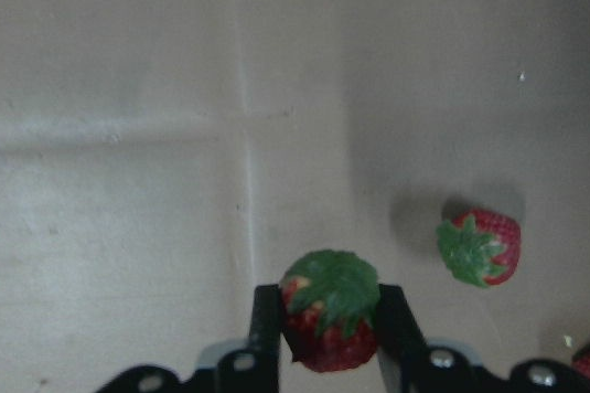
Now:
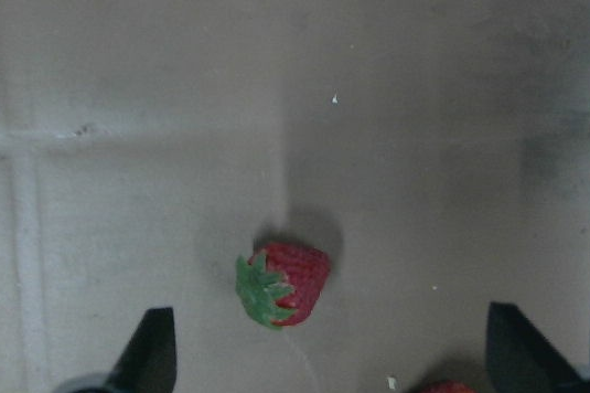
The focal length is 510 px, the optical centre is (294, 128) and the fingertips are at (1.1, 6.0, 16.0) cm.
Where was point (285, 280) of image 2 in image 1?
[497, 239]
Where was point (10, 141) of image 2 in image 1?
[223, 123]
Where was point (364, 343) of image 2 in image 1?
[543, 304]
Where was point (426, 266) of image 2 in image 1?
out of view
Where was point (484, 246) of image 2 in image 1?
out of view
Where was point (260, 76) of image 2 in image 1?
[453, 56]
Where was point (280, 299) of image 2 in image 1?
[494, 257]
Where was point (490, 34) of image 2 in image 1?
out of view
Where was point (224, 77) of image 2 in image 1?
[419, 58]
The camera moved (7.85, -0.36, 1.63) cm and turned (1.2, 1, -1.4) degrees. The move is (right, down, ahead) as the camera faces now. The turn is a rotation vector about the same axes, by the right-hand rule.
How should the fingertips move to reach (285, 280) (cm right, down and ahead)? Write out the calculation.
Same point in image 1: (497, 239)
Lens distortion: small
With the camera's turn undone = (497, 239) rotated by (-1.2, -1, 1.4) degrees = (485, 254)
Disparity in x = 485 - 285 = 200 px
Pixels from centre = 485 - 294 = 191 px
Depth = (focal length * move right - pixels from centre * move ahead) / disparity = (510 * 7.85 - 191 * 1.63) / 200 = (4003.5 - 311.33) / 200 = 3692.17 / 200 = 18.5 cm
Right of the camera = (x - centre x) * depth / focal length = (285 - 294) * 18.5 / 510 = -0.3 cm
Down from the camera = (y - centre y) * depth / focal length = (280 - 128) * 18.5 / 510 = 5.5 cm
Offset = (right, down, depth) - fingertips = (-0.3, 5.5, 18.5) - (1.1, 6.0, 16.0) = (-1.4, -0.5, 2.5) cm
Is that point where the fingertips would close? no
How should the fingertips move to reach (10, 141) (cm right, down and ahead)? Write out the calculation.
Same point in image 1: (223, 123)
Lens distortion: small
With the camera's turn undone = (223, 123) rotated by (-1.2, -1, 1.4) degrees = (214, 132)
Disparity in x = 214 - 10 = 204 px
Pixels from centre = 214 - 294 = -80 px
Depth = (focal length * move right - pixels from centre * move ahead) / disparity = (510 * 7.85 - (-80) * 1.63) / 204 = (4003.5 - (-130.4)) / 204 = 4133.9 / 204 = 20.3 cm
Right of the camera = (x - centre x) * depth / focal length = (10 - 294) * 20.3 / 510 = -11.3 cm
Down from the camera = (y - centre y) * depth / focal length = (141 - 128) * 20.3 / 510 = 0.5 cm
Offset = (right, down, depth) - fingertips = (-11.3, 0.5, 20.3) - (1.1, 6.0, 16.0) = (-12.4, -5.5, 4.3) cm
Is that point where the fingertips would close? no
